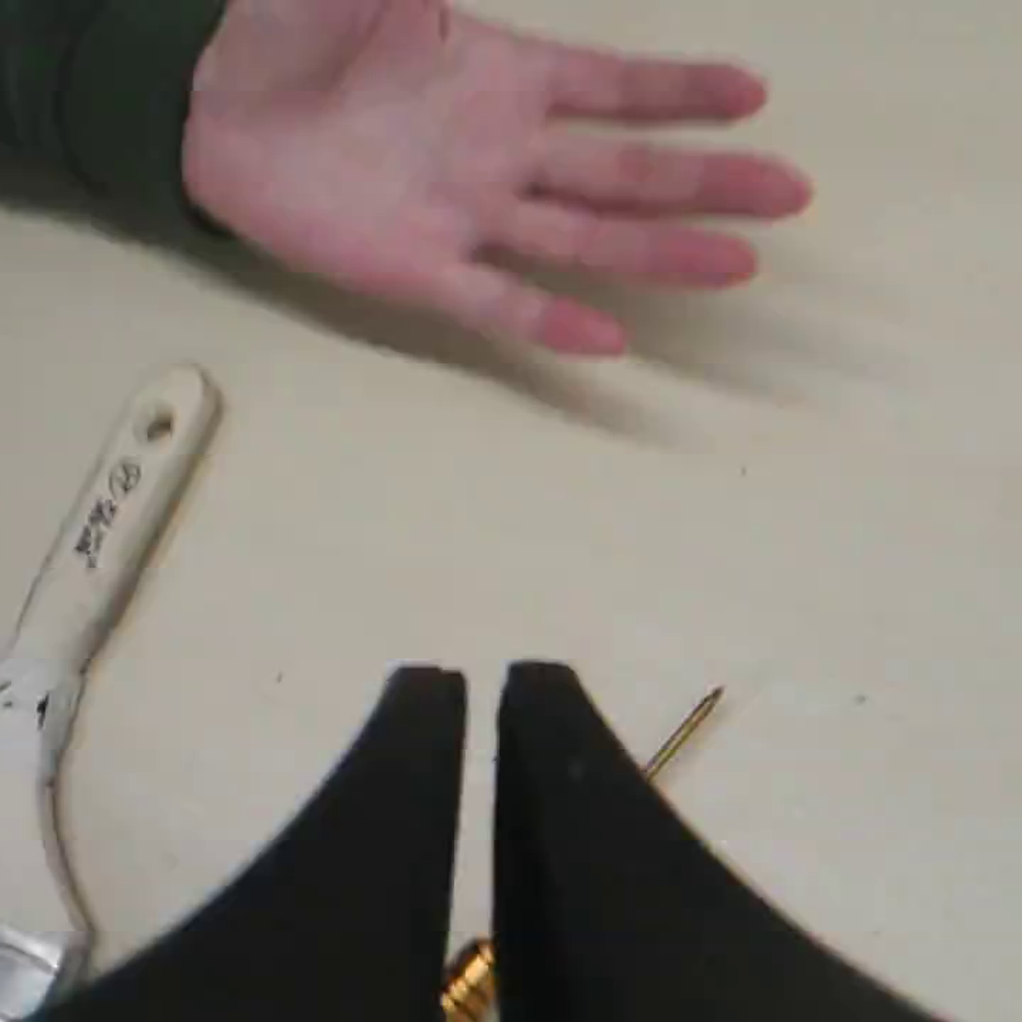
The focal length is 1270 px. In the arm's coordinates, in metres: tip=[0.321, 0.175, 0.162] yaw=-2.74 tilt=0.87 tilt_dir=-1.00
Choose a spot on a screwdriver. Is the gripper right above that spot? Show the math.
Screwdriver: at (686, 731)
Spot straight below the gripper: (624, 984)
Error right in the image ≈ 0.018 m
Error up in the image ≈ 0.058 m
Image right, in the arm's axes = (cos(yaw), sin(yaw)) = (cos(-2.74), sin(-2.74)) = (-0.920, -0.391)
Image up, in the arm's axes = (-sin(yaw), cos(yaw)) = (0.391, -0.920)
Move = error right × image right + error up × image up = 0.018 × (-0.920, -0.391) + 0.058 × (0.391, -0.920) = (0.006, -0.060) m
Goal = tip + move = (0.321, 0.175) + (0.006, -0.060) = (0.327, 0.115) m
Distance to move = √(0.006² + (-0.060)²) = 0.060 m
Lined up (within 0.02 m)? 0.060 ≥ 0.02, so no
